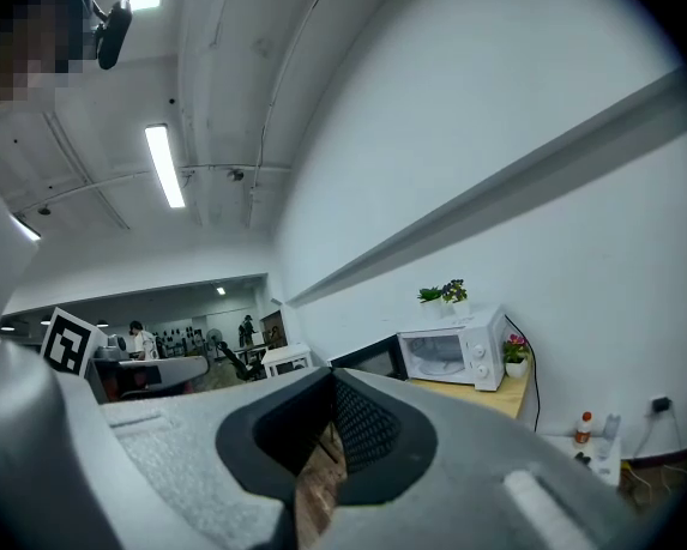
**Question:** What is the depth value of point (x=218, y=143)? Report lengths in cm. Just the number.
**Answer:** 156.0

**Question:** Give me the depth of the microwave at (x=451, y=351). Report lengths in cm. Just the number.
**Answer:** 83.7

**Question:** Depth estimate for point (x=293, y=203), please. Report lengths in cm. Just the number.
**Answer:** 225.8

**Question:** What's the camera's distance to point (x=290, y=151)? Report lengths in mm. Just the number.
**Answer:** 1957

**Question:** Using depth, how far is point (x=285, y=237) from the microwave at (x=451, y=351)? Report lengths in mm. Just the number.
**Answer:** 2544

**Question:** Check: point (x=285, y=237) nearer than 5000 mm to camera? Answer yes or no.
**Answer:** Yes.

